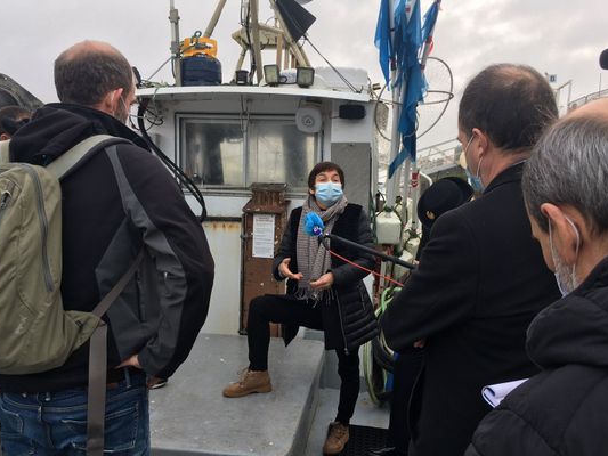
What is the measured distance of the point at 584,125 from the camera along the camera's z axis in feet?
2.67

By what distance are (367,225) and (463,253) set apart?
5.98 ft

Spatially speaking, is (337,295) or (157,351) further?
(337,295)

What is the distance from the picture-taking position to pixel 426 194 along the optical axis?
3.15 metres

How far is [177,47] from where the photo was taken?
4809 millimetres

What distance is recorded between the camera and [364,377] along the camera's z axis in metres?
3.64

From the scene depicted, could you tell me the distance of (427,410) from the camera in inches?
58.2

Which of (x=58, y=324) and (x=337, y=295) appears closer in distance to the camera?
(x=58, y=324)

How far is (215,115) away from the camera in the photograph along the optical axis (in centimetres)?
497

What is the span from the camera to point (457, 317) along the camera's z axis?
133cm

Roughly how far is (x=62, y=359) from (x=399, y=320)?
104cm

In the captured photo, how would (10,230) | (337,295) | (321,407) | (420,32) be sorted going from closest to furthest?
(10,230)
(337,295)
(321,407)
(420,32)

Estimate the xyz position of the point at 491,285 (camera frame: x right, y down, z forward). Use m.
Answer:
(0.53, 0.16, 1.30)

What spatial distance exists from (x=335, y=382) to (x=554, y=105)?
9.80 ft

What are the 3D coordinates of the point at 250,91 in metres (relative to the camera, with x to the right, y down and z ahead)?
(-0.51, -1.30, 4.41)

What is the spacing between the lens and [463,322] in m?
1.35

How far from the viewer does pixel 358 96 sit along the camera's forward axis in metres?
4.46

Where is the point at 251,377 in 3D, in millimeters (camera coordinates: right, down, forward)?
(-341, 977, 3008)

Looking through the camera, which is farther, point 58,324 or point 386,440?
point 386,440

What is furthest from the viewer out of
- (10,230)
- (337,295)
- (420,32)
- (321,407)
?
(420,32)

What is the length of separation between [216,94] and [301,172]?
1.17 meters

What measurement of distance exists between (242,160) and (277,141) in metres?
0.43

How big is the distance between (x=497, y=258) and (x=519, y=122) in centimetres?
43
